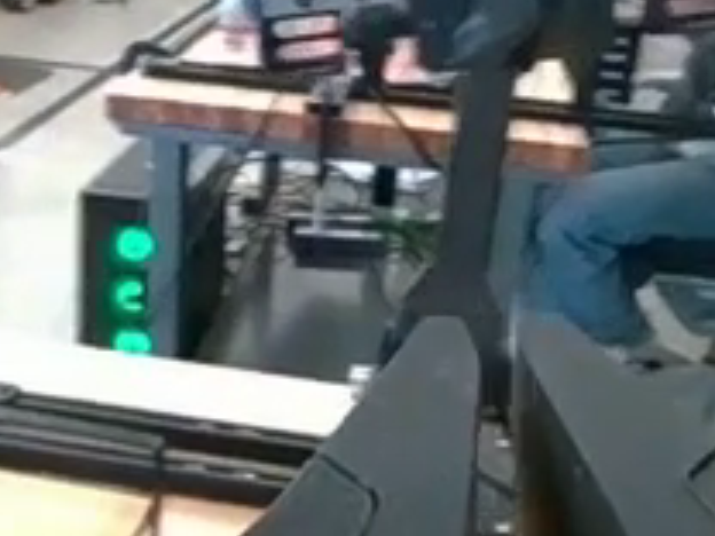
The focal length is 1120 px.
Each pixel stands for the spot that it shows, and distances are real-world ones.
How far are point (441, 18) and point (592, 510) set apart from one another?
12.84 inches

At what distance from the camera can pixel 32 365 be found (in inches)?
36.64

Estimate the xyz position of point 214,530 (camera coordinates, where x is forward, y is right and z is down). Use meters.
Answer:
(0.775, -0.096, 0.177)

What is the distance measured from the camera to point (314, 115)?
180.8 centimetres

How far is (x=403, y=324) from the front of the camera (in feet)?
2.56

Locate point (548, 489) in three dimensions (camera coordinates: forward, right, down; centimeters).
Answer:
(8.3, 1.4, 1.6)

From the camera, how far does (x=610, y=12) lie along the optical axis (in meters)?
0.39

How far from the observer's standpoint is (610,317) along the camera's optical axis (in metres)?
2.37

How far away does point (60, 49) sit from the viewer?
496.7cm

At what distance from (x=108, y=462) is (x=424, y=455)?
766 mm

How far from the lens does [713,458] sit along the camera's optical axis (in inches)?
2.94

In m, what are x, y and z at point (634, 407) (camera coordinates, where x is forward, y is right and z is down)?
(0.084, 0.021, 0.010)

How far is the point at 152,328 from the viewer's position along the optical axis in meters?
2.22

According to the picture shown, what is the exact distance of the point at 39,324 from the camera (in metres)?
2.81
